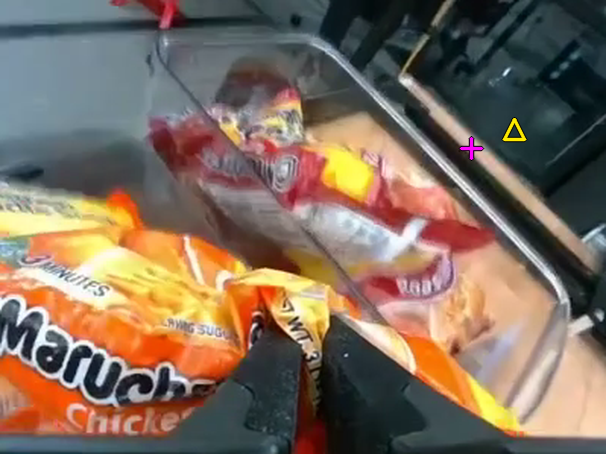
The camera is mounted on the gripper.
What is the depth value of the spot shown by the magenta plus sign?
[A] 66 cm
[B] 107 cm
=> [A]
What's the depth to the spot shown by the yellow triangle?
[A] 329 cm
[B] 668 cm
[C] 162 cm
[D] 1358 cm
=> [A]
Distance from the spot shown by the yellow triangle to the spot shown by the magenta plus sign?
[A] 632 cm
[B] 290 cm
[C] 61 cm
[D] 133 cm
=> [B]
